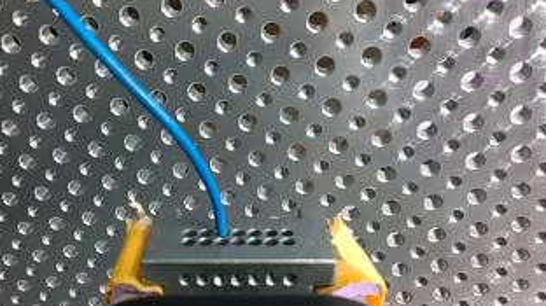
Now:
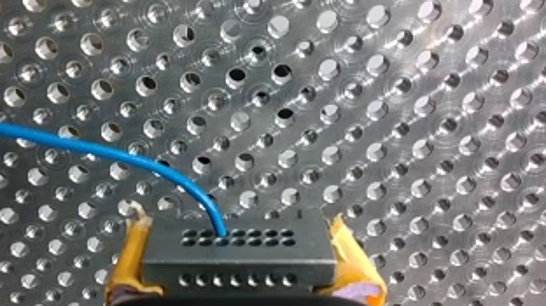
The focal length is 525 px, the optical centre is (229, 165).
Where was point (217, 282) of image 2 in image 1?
moved
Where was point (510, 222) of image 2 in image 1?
out of view
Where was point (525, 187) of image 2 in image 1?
out of view
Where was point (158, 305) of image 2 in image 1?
on the gripper
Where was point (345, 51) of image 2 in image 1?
out of view
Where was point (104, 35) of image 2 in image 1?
out of view
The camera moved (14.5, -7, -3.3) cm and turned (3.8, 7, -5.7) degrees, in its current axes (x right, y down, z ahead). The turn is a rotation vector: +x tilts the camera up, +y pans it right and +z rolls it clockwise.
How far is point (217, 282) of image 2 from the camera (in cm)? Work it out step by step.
Same point in image 1: it moved, so can't triangulate
Depth ≈ 11.4 cm
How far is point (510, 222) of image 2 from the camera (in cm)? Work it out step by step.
Same point in image 1: out of view, so can't triangulate
Depth ≈ 25.2 cm
